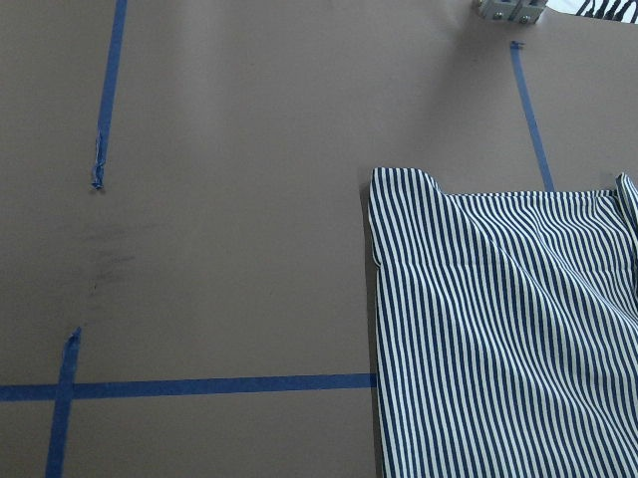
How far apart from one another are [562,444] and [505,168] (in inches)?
9.36

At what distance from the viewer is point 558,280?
39.1cm

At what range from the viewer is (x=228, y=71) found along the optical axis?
1.385 ft

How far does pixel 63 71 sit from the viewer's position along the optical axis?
39.3 centimetres

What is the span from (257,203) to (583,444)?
0.309 m

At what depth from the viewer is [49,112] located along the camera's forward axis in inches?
14.83

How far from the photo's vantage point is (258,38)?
443 mm

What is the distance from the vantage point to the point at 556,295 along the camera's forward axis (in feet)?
1.265

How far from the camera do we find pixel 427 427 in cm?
33.2

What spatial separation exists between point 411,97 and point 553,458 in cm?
32.9

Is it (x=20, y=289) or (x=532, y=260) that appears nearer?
(x=20, y=289)

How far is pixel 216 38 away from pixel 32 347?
1.001 feet

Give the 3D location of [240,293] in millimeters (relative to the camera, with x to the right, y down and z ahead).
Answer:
(-59, 39, 347)

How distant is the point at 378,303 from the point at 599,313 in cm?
18.9

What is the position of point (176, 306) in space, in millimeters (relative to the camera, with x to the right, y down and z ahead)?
(-103, 47, 336)

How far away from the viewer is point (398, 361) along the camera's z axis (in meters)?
0.346

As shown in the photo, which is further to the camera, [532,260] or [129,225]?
[532,260]

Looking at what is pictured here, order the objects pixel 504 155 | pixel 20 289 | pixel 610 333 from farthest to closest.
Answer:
pixel 504 155
pixel 610 333
pixel 20 289

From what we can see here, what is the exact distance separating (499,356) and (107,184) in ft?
1.094

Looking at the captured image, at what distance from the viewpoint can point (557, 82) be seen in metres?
0.489

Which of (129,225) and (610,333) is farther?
(610,333)

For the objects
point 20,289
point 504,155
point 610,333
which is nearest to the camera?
point 20,289

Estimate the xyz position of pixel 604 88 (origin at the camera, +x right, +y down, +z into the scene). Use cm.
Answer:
(30.8, -16.6, 49.8)
